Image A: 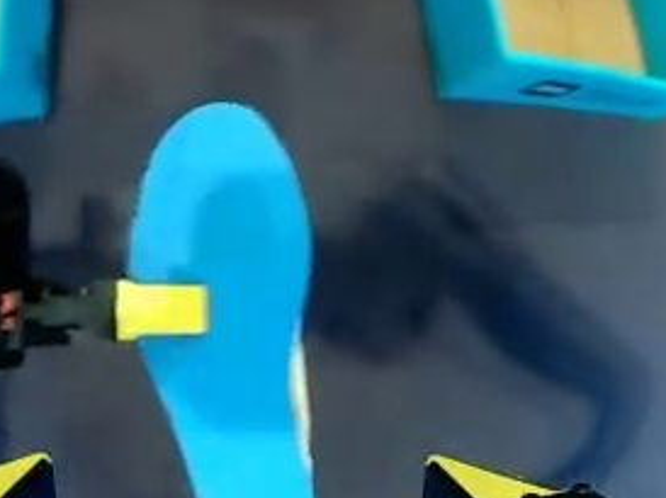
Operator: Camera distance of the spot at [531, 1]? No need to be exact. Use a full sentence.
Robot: As far as I can tell, the spot at [531, 1] is 22 inches from the camera.
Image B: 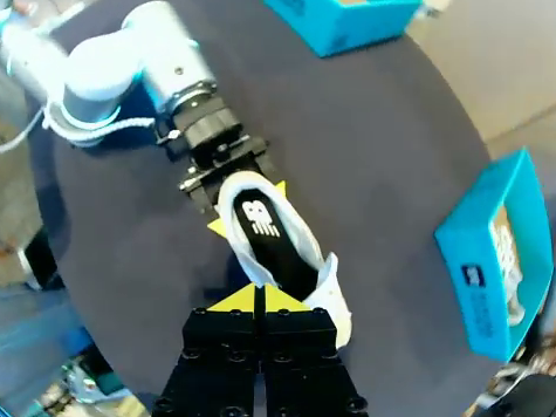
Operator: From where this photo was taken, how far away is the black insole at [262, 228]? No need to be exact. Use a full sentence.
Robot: The camera sees the black insole at [262, 228] at a depth of 13 inches.
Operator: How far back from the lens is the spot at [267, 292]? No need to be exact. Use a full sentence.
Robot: The depth at the spot at [267, 292] is 4 inches.
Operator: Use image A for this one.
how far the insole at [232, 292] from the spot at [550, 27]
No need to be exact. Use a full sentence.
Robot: Measured in 3D, the distance from the insole at [232, 292] to the spot at [550, 27] is 22 inches.
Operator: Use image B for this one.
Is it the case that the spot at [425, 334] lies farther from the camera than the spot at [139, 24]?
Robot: Yes.
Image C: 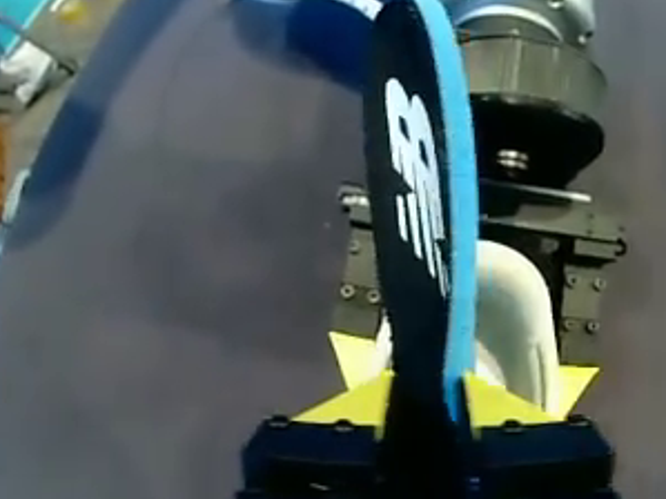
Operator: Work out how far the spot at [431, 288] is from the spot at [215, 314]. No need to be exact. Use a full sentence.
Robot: The 3D distance between the spot at [431, 288] and the spot at [215, 314] comes to 7 inches.
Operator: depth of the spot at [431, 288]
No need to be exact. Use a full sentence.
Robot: Seen from the camera, the spot at [431, 288] lies at a depth of 4 inches.
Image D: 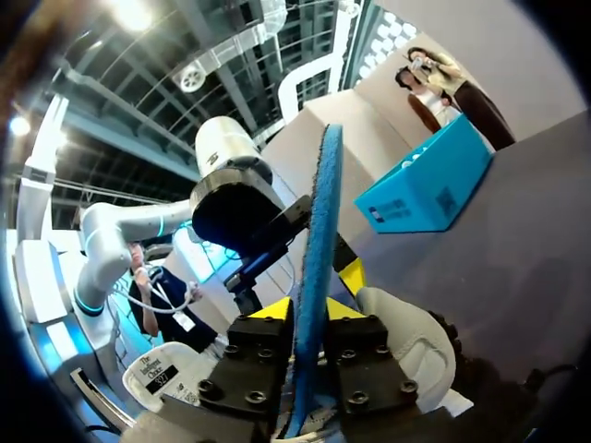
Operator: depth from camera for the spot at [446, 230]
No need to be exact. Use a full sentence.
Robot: The image puts the spot at [446, 230] at a depth of 12 inches.
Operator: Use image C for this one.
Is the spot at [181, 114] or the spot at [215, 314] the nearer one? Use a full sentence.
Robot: When the spot at [181, 114] and the spot at [215, 314] are compared by distance to the camera, the closer is the spot at [215, 314].
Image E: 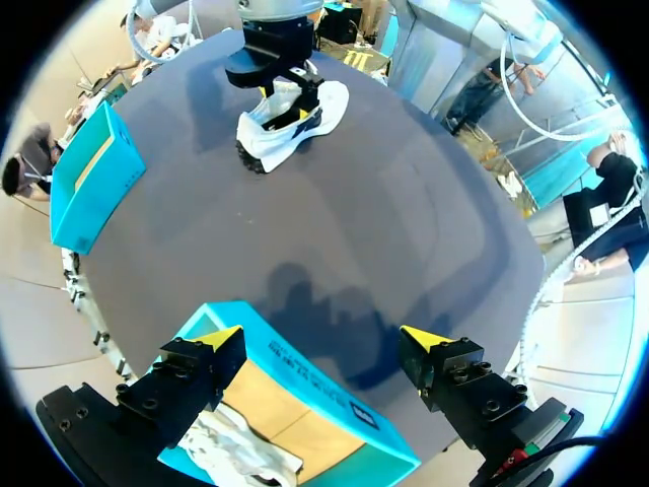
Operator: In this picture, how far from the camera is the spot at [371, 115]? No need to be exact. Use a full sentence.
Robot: The camera is separated from the spot at [371, 115] by 17 inches.
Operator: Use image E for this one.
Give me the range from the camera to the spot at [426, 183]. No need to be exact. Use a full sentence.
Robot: In camera coordinates, the spot at [426, 183] has a depth of 16 inches.
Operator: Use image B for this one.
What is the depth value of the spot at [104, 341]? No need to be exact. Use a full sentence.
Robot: The spot at [104, 341] lies at roughly 12 inches from the camera.
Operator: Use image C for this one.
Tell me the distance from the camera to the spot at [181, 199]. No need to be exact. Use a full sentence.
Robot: The distance between the lens and the spot at [181, 199] is 12 inches.
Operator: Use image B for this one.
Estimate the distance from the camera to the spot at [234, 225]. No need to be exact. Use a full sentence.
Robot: The range from the camera to the spot at [234, 225] is 12 inches.
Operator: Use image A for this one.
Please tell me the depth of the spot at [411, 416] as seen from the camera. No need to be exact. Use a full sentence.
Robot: The spot at [411, 416] sits 21 inches from the camera.
